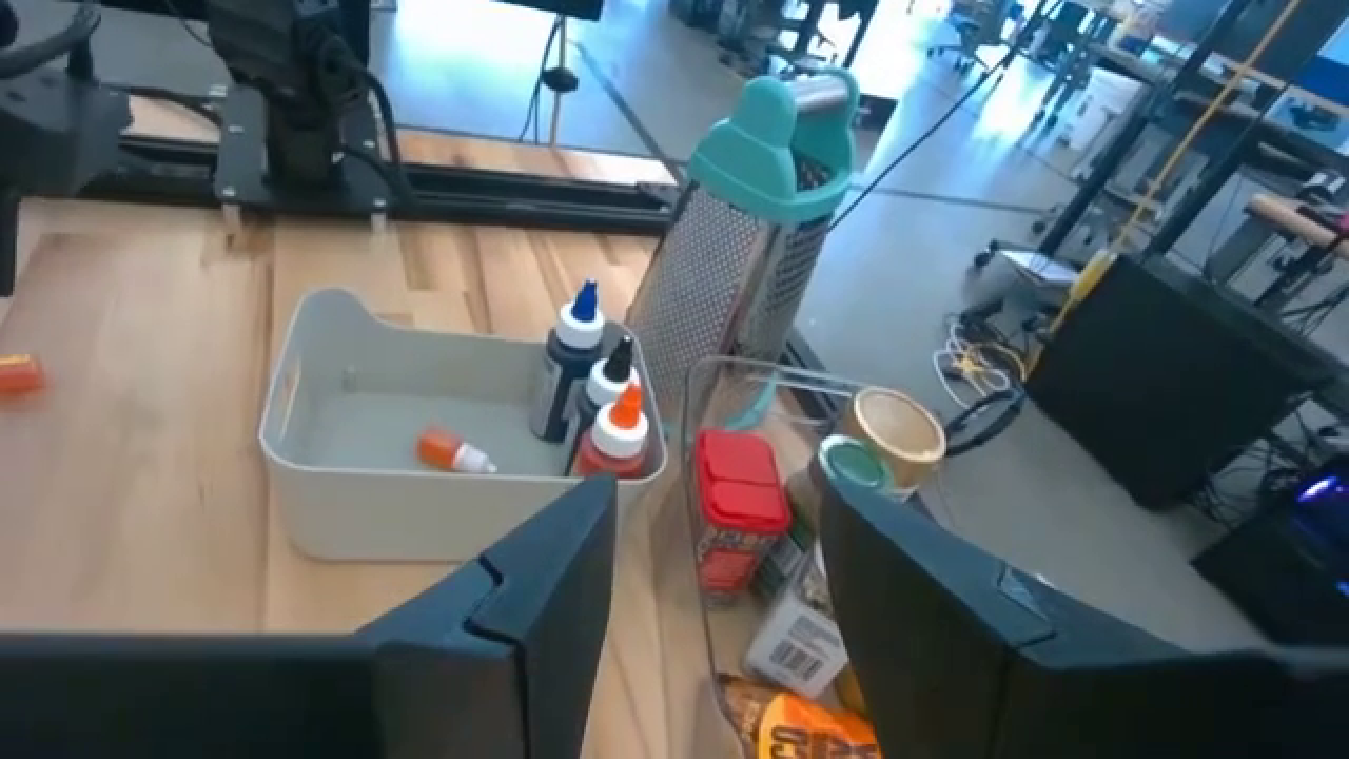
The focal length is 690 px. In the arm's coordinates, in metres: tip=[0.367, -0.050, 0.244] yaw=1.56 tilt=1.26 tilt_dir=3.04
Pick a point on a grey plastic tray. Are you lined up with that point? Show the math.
Grey plastic tray: at (338, 475)
Where the gripper would land, going straight down: below the image
Gap right in the image ≈ -0.112 m
Gap up in the image ≈ 0.136 m
Image right, in the arm's axes = (cos(yaw), sin(yaw)) = (cos(1.56), sin(1.56)) = (0.011, 1.000)
Image up, in the arm's axes = (-sin(yaw), cos(yaw)) = (-1.000, 0.011)
Move = gap right * image right + gap up * image up = -0.112 * (0.011, 1.000) + 0.136 * (-1.000, 0.011) = (-0.137, -0.111) m
New position = tip + move = (0.367, -0.050) + (-0.137, -0.111) = (0.230, -0.161) m
Length of the move = sqrt((-0.137)^2 + (-0.111)^2) = 0.176 m
Lined up (within 0.02 m)? 0.176 >= 0.02, so no
